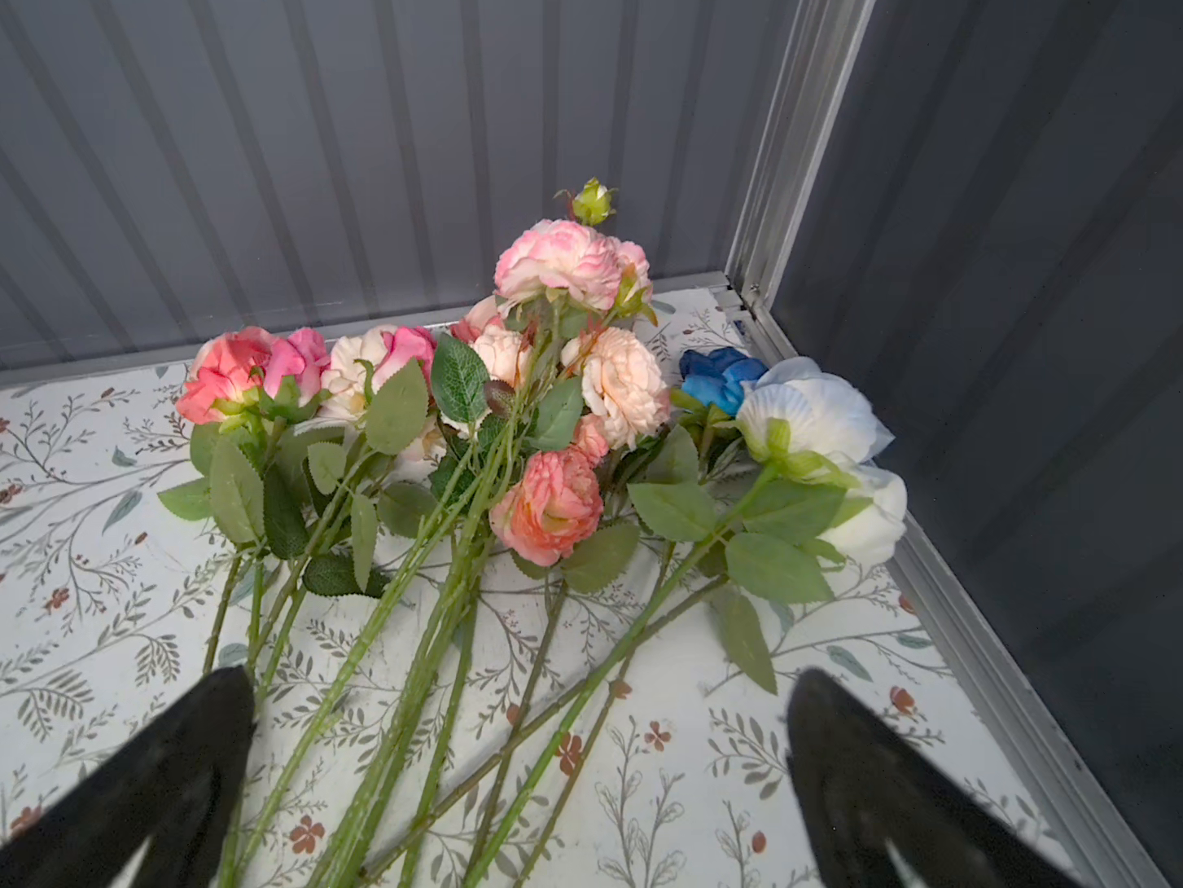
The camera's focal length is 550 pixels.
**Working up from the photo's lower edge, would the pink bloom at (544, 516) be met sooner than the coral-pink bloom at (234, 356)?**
yes

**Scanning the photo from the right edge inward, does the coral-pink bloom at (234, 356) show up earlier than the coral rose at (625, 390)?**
no

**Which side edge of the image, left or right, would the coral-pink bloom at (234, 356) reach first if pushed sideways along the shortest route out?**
left

